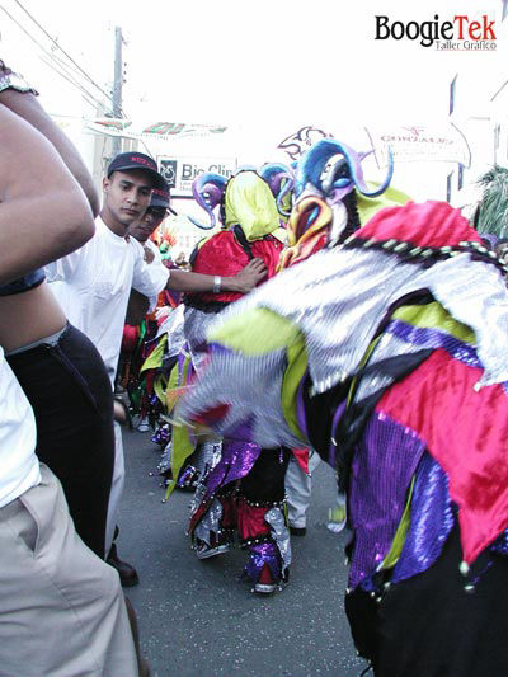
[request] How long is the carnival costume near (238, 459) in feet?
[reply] About 5.5ft.
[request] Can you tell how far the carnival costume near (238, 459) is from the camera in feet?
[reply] About 12.0ft.
